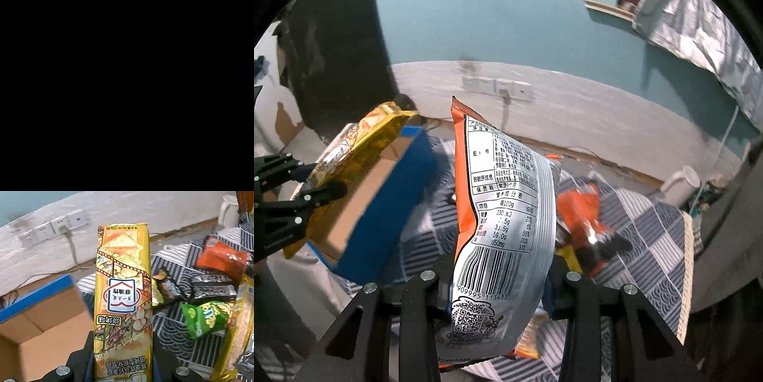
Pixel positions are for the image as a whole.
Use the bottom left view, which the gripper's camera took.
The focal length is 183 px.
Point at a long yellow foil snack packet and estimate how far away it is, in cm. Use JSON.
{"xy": [122, 314], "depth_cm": 10.3}
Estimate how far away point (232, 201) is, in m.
0.80
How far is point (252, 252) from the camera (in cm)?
32.8
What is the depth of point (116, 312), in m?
0.10
